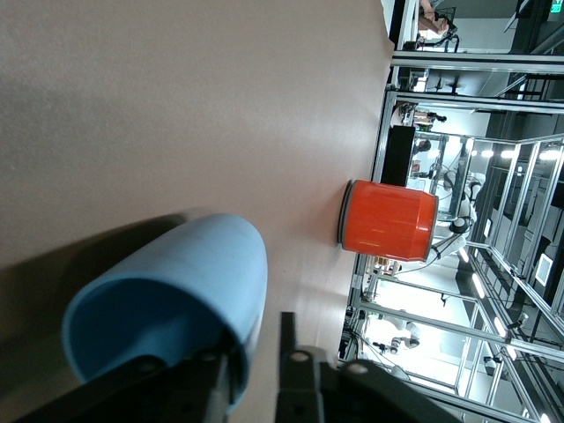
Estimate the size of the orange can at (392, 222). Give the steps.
True span ~ 19.9 cm
Endpoints: (341, 213), (432, 229)
Span in pixels = sqrt((432 - 341)**2 + (229 - 213)**2) = 92 px
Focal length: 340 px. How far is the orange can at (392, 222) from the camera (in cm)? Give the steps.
Depth = focal length * true span / span in pixels = 340 * 19.9 / 92 = 73.5 cm
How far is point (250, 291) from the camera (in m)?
0.166
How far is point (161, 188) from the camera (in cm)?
19.7
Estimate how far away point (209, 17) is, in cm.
21.0
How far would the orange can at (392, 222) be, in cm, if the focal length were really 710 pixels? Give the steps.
Depth = focal length * true span / span in pixels = 710 * 19.9 / 92 = 153.6 cm
